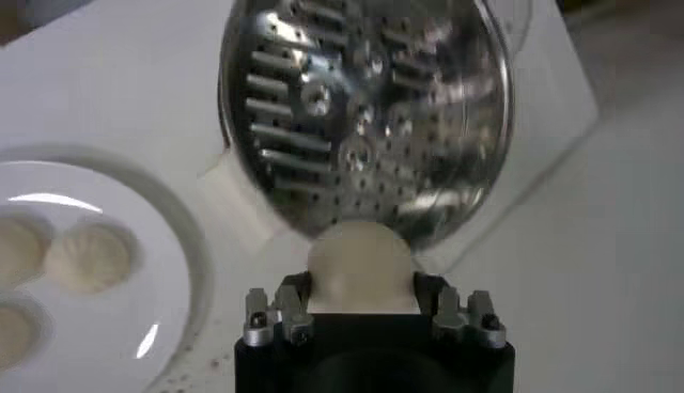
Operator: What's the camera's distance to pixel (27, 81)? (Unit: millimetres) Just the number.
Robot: 400
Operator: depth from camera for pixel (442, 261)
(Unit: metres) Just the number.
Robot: 0.608
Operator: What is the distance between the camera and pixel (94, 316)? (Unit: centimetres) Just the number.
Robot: 43.5
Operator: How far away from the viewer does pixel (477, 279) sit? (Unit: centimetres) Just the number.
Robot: 61.0
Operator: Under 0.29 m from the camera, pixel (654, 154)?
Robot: No.
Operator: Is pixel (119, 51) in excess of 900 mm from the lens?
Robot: No.
